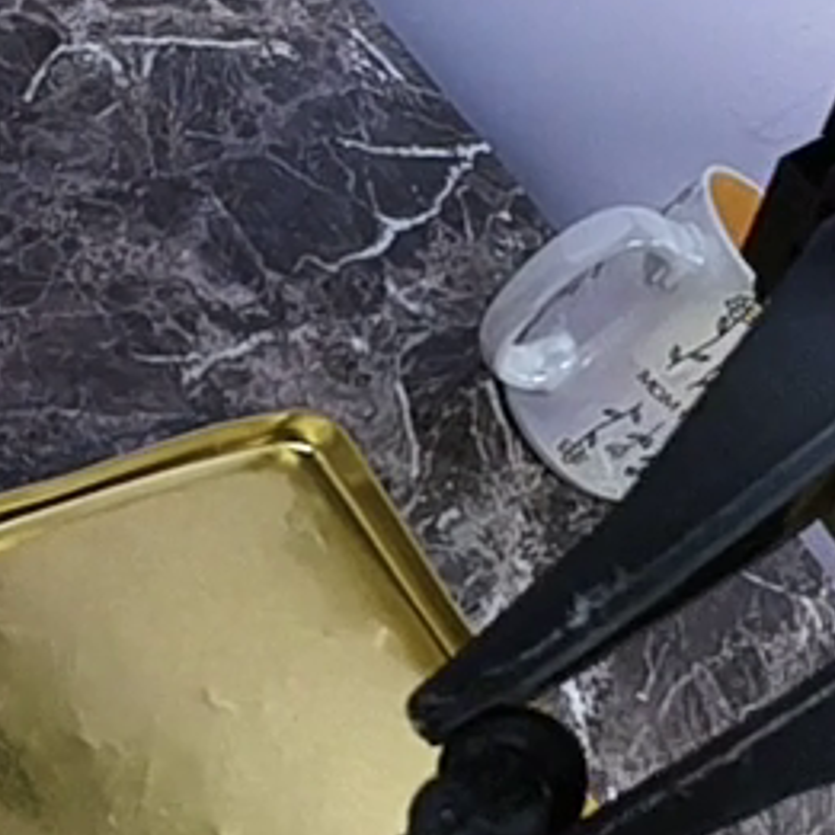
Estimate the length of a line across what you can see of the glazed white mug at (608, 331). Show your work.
Real span: about 13.3 cm
Edges: (526, 440), (732, 170)
Apparent span = sqrt((732 - 526)^2 + (440 - 170)^2) = 340 px
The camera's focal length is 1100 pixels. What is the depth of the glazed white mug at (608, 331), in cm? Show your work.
Distance = focal length * real span / apparent span = 1100 * 13.3 / 340 = 43.0 cm
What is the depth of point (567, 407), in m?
0.42
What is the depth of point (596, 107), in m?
0.62
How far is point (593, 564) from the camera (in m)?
0.12
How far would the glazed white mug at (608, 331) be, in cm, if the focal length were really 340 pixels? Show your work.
Distance = focal length * real span / apparent span = 340 * 13.3 / 340 = 13.3 cm
